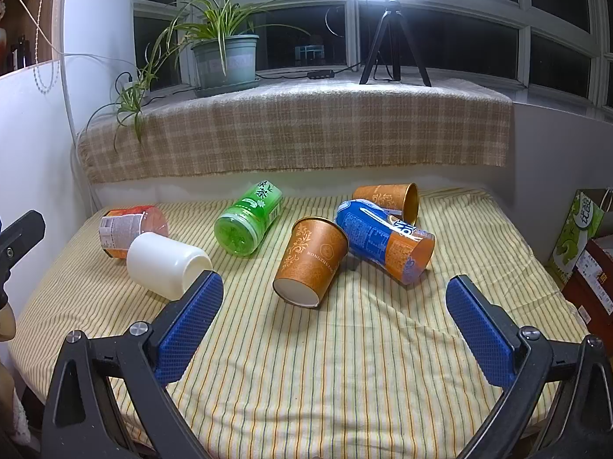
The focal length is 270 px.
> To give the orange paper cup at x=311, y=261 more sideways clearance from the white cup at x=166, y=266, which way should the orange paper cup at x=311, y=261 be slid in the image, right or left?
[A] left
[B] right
B
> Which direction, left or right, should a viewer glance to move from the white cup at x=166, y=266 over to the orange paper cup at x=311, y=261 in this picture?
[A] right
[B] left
A
